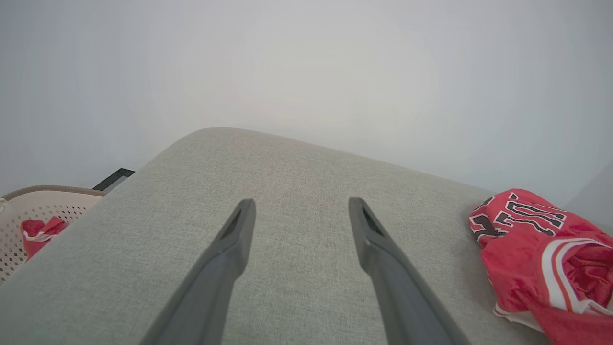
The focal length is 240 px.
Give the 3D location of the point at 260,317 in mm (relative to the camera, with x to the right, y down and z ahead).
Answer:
(-35, 122, 184)

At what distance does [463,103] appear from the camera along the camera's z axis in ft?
1.726

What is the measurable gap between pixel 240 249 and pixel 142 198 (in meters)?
0.255

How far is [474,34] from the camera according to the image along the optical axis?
451 mm

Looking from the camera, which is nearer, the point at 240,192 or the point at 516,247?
the point at 516,247

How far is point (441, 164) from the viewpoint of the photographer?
61.8cm

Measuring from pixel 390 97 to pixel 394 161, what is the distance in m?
0.176

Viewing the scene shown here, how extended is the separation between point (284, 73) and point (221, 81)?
0.497 feet

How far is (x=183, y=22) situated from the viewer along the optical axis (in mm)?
488

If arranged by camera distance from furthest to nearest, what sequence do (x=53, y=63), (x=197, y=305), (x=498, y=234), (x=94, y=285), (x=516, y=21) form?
(x=53, y=63), (x=516, y=21), (x=498, y=234), (x=94, y=285), (x=197, y=305)

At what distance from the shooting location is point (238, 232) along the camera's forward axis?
0.263 feet

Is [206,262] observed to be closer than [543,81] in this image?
Yes

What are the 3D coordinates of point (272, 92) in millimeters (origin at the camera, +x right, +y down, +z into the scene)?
(-77, -171, 555)

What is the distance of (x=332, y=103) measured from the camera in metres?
0.555

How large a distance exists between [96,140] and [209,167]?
2.003ft

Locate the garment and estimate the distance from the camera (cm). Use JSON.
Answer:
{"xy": [541, 249], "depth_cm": 20.5}

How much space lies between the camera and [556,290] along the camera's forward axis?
6.83 inches

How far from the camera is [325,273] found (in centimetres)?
21.9
